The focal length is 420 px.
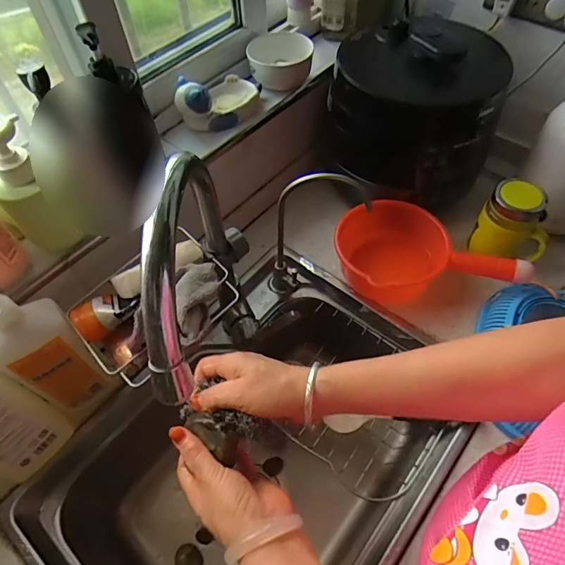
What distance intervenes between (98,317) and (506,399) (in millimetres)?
425

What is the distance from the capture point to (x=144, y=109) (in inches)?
20.96

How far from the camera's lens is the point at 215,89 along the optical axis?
26.80 inches

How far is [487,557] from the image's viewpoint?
0.838 ft

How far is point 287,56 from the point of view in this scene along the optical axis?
0.719m

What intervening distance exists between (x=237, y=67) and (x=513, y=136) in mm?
549

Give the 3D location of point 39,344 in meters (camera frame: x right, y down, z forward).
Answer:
(-0.269, 0.069, 0.465)

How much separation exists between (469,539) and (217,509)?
0.192m

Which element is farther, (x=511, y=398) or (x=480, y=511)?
(x=511, y=398)

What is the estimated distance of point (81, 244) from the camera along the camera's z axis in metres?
0.553

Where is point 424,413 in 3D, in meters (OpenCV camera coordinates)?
(0.126, 0.116, 0.373)

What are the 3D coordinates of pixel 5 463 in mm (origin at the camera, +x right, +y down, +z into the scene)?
(-337, 221, 511)

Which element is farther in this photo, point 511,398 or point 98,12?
point 98,12

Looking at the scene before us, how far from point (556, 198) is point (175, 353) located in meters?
0.672

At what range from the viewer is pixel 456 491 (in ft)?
1.324

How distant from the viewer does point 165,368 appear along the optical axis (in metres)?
0.307

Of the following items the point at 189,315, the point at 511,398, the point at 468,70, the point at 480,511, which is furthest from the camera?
the point at 468,70

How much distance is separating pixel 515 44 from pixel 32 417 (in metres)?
0.918

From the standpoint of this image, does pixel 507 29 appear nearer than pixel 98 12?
No

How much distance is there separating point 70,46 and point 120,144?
0.129 metres

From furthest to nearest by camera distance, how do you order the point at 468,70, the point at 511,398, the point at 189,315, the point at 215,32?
the point at 215,32 > the point at 468,70 > the point at 189,315 > the point at 511,398

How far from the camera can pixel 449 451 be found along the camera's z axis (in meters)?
0.551

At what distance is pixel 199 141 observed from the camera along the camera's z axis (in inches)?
26.21
